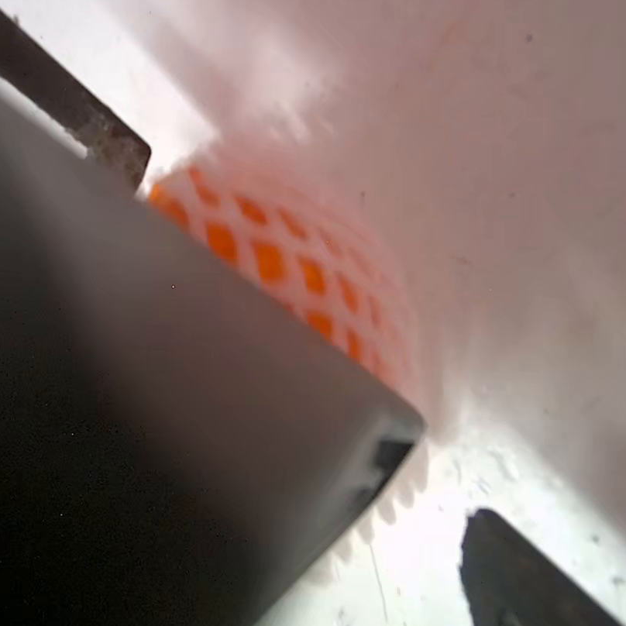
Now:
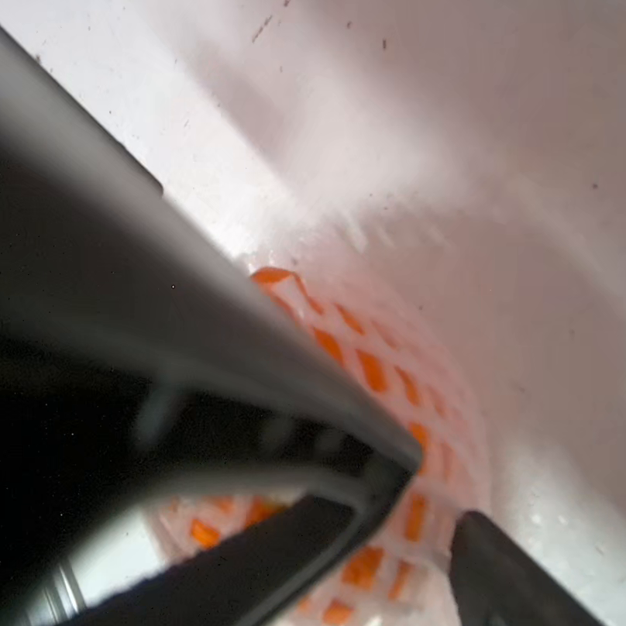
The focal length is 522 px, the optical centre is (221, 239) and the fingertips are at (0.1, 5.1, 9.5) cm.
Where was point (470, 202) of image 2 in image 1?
[405, 75]
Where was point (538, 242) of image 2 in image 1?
[473, 107]
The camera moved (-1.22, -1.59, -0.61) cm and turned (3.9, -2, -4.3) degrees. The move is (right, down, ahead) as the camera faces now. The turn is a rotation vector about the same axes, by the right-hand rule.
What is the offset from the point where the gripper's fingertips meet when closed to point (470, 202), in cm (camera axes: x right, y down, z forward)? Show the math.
Same point in image 1: (405, 75)
Lens distortion: small, but non-square pixels can throw off triangulation
Estimated depth: about 13.2 cm
Right of the camera = (x - centre x) * depth / focal length = (470 - 221) * 13.2 / 522 = 6.3 cm
Down from the camera = (y - centre y) * depth / focal length = (202 - 239) * 13.2 / 522 = -0.9 cm
Offset = (right, down, depth) - fingertips = (6.3, -0.9, 13.2) - (0.1, 5.1, 9.5) = (6.2, -6.0, 3.7) cm
Between the fingers? no
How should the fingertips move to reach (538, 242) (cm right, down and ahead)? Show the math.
Same point in image 1: (473, 107)
Lens distortion: small, but non-square pixels can throw off triangulation
Estimated depth: about 12.3 cm
Right of the camera = (x - centre x) * depth / focal length = (538 - 221) * 12.3 / 522 = 7.5 cm
Down from the camera = (y - centre y) * depth / focal length = (242 - 239) * 12.3 / 522 = 0.1 cm
Offset = (right, down, depth) - fingertips = (7.5, 0.1, 12.3) - (0.1, 5.1, 9.5) = (7.4, -5.0, 2.8) cm
Between the fingers? no
